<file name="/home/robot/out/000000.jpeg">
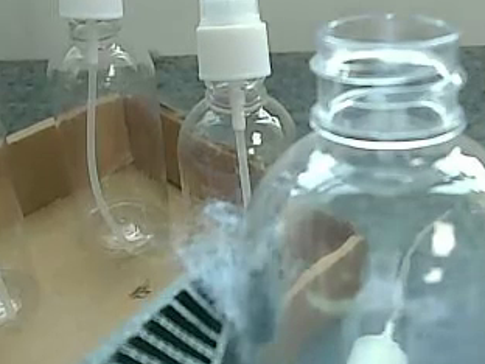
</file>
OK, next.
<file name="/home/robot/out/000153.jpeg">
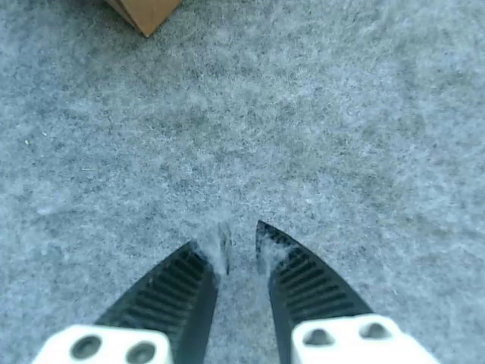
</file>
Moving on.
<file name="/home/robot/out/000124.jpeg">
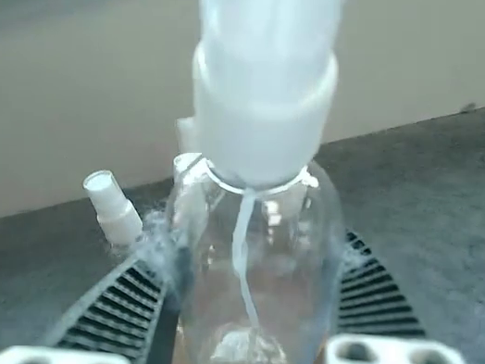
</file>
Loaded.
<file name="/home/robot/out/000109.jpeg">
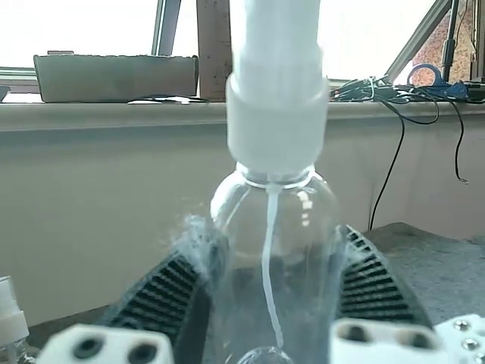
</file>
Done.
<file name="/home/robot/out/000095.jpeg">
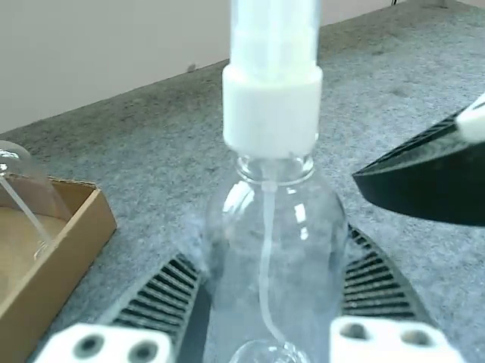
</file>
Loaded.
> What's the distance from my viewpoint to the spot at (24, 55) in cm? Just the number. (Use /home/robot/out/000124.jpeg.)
42.1
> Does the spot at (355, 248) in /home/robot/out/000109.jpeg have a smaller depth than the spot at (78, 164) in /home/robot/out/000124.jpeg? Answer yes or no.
yes
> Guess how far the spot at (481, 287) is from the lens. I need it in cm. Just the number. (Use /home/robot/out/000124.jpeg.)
28.5
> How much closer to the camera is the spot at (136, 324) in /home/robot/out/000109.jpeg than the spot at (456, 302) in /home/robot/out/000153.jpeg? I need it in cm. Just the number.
4.3
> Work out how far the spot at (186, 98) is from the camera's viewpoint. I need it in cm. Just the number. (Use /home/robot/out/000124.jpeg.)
44.8
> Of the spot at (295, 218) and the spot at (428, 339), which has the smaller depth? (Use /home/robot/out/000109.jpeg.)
spot at (428, 339)
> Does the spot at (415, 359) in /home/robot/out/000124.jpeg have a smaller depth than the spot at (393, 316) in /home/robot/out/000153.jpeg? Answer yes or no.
yes
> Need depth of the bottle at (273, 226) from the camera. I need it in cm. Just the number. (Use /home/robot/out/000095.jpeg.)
9.4
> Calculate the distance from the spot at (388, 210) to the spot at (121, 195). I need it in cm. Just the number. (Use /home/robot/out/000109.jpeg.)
57.3
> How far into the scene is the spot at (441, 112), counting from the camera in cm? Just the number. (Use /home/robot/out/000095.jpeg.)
34.6
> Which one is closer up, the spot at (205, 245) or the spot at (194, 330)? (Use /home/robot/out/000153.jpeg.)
spot at (194, 330)
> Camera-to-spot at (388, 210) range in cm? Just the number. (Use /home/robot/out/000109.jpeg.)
76.5
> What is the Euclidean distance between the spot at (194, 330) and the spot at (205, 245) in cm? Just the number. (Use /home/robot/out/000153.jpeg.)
2.9
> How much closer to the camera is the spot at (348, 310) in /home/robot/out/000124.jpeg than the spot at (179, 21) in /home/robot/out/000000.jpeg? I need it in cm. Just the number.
35.8
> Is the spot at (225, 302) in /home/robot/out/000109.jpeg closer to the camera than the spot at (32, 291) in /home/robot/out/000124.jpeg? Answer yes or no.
yes
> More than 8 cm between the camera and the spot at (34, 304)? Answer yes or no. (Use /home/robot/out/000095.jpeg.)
yes
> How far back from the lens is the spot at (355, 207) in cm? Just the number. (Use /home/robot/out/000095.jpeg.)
26.4
